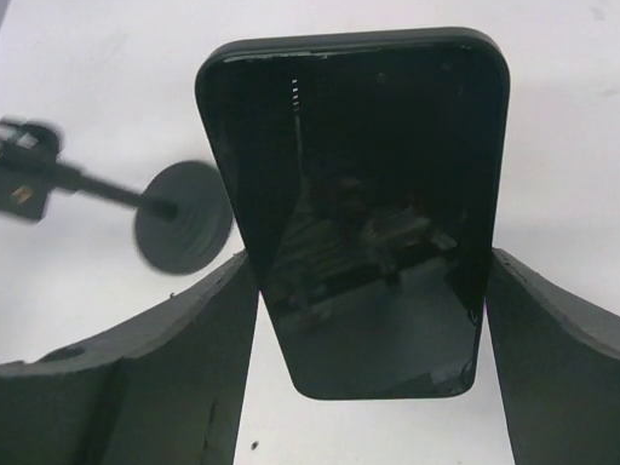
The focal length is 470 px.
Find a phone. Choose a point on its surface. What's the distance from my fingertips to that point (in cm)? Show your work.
Where the fingertips would meet: pixel (372, 260), depth ≈ 14.9 cm
Phone: pixel (357, 211), depth ≈ 12.9 cm
Forward = object depth - fingertip depth = 12.9 - 14.9 = -2.0 cm
Right of the fingertips ≈ -0.4 cm
Down from the fingertips ≈ -1.6 cm
Straight-line distance = √(forward² + right² + down²) = √((-2.0)² + (-0.4)² + (-1.6)²) = 2.6 cm
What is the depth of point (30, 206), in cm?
28.0
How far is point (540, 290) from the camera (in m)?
0.11
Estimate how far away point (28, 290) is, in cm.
50.5
